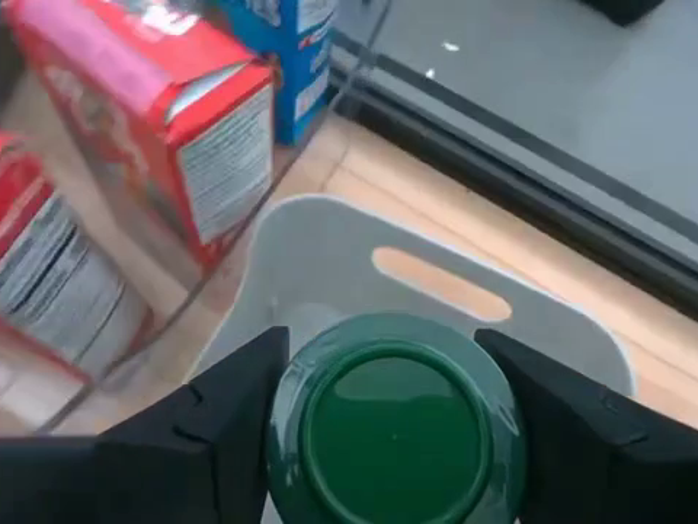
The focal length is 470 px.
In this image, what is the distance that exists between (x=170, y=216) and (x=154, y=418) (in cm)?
12.3

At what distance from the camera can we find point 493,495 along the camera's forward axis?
0.08m

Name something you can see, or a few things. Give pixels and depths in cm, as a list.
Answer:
- round green-capped jar [393, 427]: 8.0 cm

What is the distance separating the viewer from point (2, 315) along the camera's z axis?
118 millimetres

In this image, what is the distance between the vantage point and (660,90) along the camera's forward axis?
1.68 metres

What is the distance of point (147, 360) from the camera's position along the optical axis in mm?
219

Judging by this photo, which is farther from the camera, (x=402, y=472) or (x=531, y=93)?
(x=531, y=93)

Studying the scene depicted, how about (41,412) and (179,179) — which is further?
(41,412)

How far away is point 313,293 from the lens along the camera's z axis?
8.75 inches

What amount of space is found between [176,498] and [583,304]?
257 millimetres

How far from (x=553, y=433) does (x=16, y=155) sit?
0.445ft

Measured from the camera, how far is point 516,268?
0.876 ft

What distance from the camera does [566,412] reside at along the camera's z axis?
68 mm

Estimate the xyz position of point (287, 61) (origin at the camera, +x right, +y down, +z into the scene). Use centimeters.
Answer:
(-3.1, -10.0, 23.6)

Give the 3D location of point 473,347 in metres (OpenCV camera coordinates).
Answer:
(0.023, 0.016, 0.088)

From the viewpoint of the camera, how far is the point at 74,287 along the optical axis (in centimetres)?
14.4

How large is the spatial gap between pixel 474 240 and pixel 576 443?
215mm

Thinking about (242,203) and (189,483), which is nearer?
(189,483)
